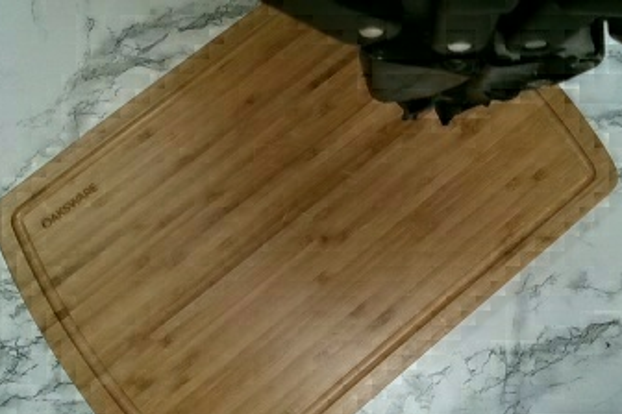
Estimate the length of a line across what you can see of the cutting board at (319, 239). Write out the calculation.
Physical size ≈ 29.7 cm
Endpoints: (186, 61), (412, 363)
Size in the image = √((412 − 186)² + (363 − 61)²) = 377 px
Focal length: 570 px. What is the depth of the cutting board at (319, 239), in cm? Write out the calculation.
Depth = focal length × physical size ÷ size in the image = 570 × 29.7 ÷ 377 = 44.9 cm
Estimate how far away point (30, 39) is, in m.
0.493
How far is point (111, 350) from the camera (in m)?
0.421
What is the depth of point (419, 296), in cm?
42.0
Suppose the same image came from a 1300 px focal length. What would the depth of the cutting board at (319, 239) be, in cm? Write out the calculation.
Depth = focal length × physical size ÷ size in the image = 1300 × 29.7 ÷ 377 = 102.4 cm
